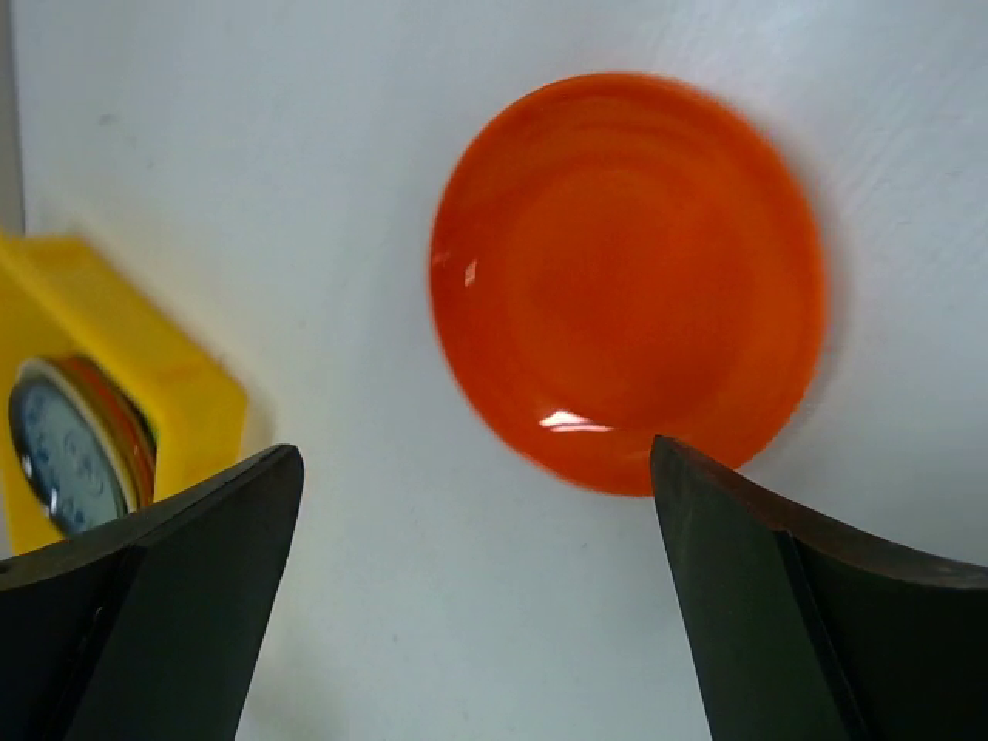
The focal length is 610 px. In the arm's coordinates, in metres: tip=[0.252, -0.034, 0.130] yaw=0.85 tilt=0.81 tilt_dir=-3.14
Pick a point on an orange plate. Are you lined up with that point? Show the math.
Orange plate: pixel (629, 289)
Spot straight below the gripper: (638, 360)
Error right in the image ≈ -0.005 m
Error up in the image ≈ 0.026 m
Image right, in the arm's axes = (cos(yaw), sin(yaw)) = (cos(0.85), sin(0.85)) = (0.660, 0.751)
Image up, in the arm's axes = (-sin(yaw), cos(yaw)) = (-0.751, 0.660)
Move = error right × image right + error up × image up = -0.005 × (0.660, 0.751) + 0.026 × (-0.751, 0.660) = (-0.023, 0.013) m
New position = tip + move = (0.252, -0.034) + (-0.023, 0.013) = (0.229, -0.021) m
Length of the move = √((-0.023)² + 0.013²) = 0.026 m
Lined up (within 0.02 m)? 0.026 ≥ 0.02, so no
